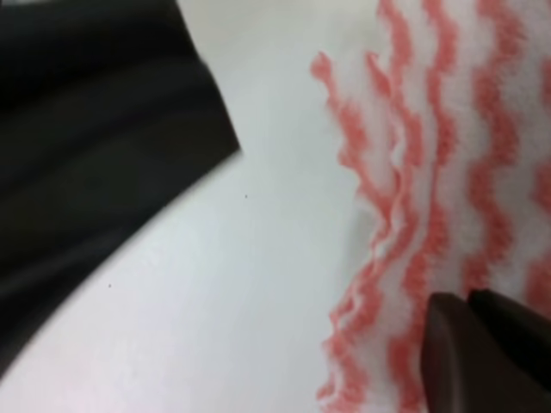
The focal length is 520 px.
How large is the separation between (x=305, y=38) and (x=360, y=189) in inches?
2.00

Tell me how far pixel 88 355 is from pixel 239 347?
0.342 feet

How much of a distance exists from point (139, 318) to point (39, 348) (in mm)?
96

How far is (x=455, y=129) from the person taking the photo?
133 mm

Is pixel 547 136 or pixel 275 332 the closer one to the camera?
pixel 547 136

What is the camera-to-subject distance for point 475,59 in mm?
131

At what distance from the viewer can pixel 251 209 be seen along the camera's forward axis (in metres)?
0.18

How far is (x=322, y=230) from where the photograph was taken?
164 millimetres

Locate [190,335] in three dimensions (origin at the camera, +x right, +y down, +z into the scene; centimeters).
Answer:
(-3.0, 4.5, 20.8)

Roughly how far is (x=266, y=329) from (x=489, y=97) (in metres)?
0.10

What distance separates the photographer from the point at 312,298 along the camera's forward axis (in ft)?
0.55

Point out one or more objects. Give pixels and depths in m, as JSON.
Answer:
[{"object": "towel", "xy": [448, 129], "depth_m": 0.135}]

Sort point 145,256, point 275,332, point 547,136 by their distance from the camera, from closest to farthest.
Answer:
point 547,136 < point 275,332 < point 145,256

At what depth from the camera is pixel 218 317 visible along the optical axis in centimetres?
19.8

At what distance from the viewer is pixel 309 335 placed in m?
0.17

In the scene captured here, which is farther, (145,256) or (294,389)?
(145,256)

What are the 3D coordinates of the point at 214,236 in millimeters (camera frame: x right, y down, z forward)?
(-19, 5, 196)

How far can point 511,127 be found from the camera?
4.95 inches
